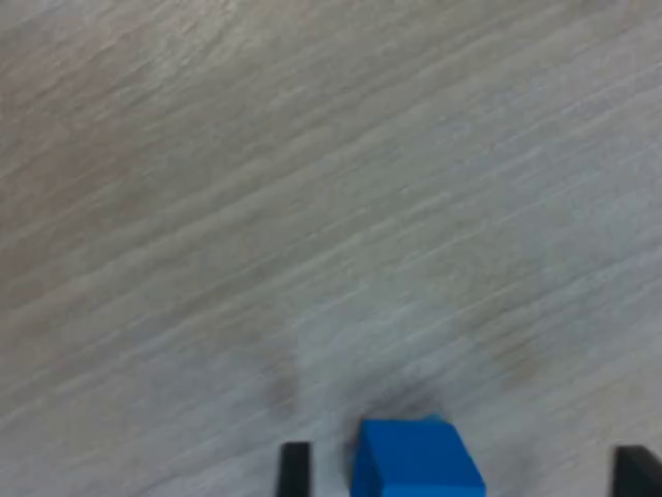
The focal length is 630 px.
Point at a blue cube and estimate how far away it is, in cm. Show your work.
Pixel: (405, 458)
Edge pixels: (356, 457), (471, 457)
Span in pixels = 471 - 356 = 115 px
Physical span ≈ 3.0 cm
Distance = focal length · physical span / span in pixels = 630 · 3.0 / 115 = 16.4 cm
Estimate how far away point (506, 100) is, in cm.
14.6
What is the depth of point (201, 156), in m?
0.14
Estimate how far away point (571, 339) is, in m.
0.17
